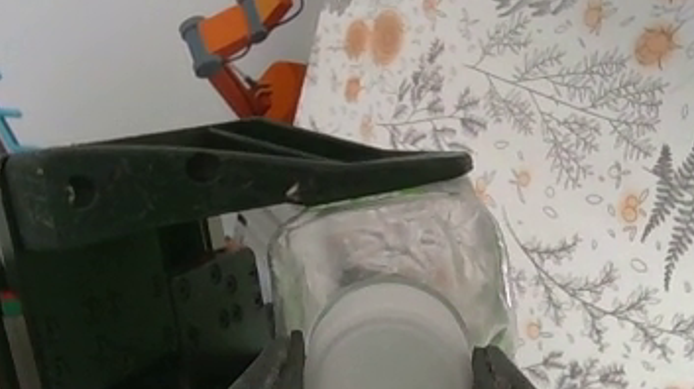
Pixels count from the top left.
<question>Viewing this photo on a small screen that starts at the top and scrolls down, which of the bottle at (390, 283) or the white cap at (390, 348) comes into view last?</question>
<answer>the white cap</answer>
<question>Sweeping a ruler's edge top-to-bottom across the picture, which object does it meet first, the bottle at (390, 283) or the white cap at (390, 348)?</question>
<answer>the bottle</answer>
